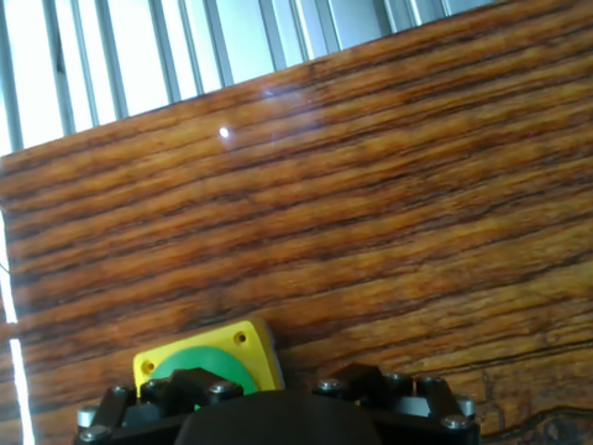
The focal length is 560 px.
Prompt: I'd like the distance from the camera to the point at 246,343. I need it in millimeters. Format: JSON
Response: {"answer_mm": 301}

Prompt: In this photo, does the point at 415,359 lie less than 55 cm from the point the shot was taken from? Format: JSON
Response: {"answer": true}

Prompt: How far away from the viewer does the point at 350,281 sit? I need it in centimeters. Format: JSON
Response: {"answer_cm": 36.9}

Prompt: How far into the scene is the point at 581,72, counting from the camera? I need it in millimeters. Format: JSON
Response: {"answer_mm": 381}

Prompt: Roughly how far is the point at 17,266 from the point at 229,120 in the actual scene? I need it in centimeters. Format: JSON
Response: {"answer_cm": 17.8}

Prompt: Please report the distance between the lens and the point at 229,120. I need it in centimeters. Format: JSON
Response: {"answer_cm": 39.2}

